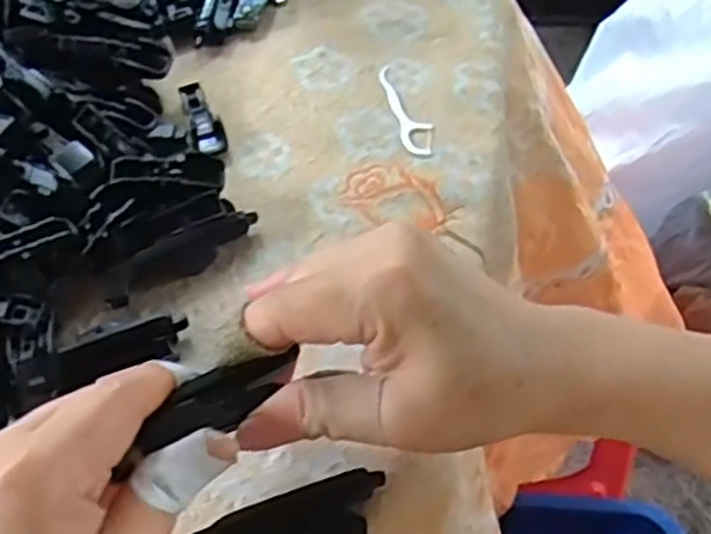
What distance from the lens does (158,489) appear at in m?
0.233

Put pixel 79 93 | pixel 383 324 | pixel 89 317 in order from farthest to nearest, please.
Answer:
1. pixel 79 93
2. pixel 89 317
3. pixel 383 324

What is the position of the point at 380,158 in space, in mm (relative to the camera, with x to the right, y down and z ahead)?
(13, -55, 403)

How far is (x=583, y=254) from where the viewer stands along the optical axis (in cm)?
64.8

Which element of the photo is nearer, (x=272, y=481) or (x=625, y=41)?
(x=272, y=481)

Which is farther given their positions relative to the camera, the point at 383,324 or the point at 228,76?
the point at 228,76

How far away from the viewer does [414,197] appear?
384 millimetres

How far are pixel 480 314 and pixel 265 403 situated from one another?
2.95 inches

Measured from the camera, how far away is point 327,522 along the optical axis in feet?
0.939

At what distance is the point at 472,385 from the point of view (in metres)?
0.239

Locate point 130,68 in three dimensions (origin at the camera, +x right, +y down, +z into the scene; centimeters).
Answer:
(-11.8, -10.4, 42.0)

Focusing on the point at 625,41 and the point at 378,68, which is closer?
the point at 378,68

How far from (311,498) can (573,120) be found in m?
0.554

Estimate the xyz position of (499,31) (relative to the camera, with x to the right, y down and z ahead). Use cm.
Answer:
(8.4, -13.7, 46.7)

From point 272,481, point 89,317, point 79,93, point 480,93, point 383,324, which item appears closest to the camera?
point 383,324

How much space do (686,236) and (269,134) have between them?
33.36 inches

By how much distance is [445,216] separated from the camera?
1.245 feet

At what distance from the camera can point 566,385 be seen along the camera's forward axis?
0.255 metres

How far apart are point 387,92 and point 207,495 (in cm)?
23.6

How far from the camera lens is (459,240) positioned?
1.216 ft

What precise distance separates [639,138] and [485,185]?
531 mm

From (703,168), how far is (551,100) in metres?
0.262

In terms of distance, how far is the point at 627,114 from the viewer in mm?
889
